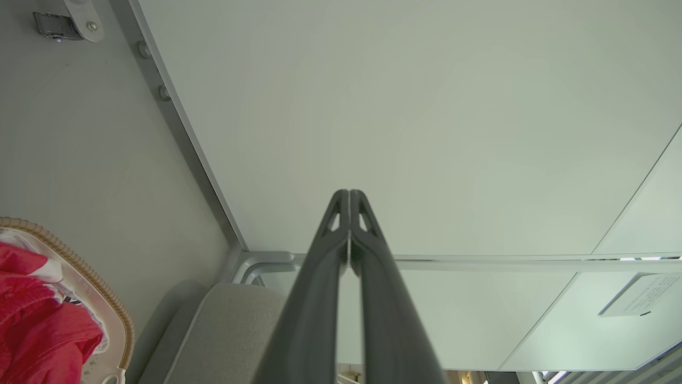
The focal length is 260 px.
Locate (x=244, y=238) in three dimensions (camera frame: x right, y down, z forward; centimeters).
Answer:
(-32.2, 18.2, 85.9)

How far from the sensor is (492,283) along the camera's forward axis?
0.877m

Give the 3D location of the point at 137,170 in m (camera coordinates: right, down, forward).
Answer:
(-0.452, -0.028, 0.560)

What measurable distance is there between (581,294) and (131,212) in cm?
136.3

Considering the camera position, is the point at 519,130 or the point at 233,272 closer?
the point at 519,130

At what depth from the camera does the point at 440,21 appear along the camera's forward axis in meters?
0.457

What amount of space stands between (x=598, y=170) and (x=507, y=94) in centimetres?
32.4

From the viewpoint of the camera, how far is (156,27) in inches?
19.62

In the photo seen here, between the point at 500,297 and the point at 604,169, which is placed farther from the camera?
the point at 500,297

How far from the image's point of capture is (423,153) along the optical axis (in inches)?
24.54

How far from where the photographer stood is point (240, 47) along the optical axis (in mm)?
513

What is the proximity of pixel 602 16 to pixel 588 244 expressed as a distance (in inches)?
25.16

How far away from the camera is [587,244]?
74.3 centimetres

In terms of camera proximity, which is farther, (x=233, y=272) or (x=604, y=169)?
(x=233, y=272)

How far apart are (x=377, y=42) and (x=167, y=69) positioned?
17.77 inches

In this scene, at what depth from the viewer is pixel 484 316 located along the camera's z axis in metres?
0.998

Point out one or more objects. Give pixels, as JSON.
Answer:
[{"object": "clothing", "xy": [37, 325]}]

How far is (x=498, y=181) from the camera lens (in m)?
0.643
